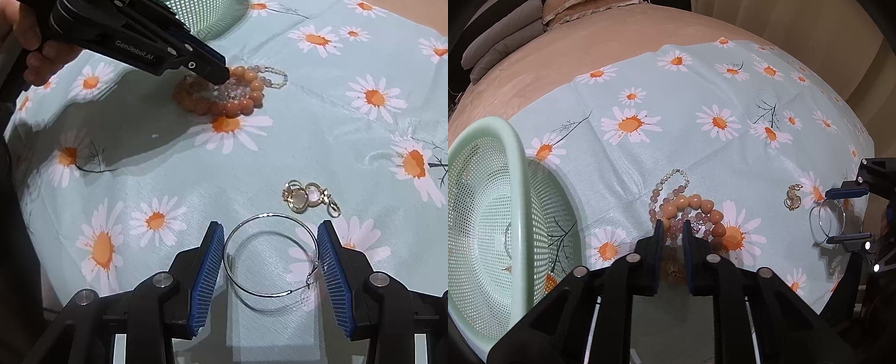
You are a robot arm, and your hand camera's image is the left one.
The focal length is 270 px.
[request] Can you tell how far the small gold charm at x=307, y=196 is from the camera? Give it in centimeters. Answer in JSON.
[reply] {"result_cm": 16.2}
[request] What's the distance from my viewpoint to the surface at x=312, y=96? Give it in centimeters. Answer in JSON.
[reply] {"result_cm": 20.9}
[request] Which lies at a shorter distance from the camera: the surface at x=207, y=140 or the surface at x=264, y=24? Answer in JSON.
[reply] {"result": "surface at x=207, y=140"}
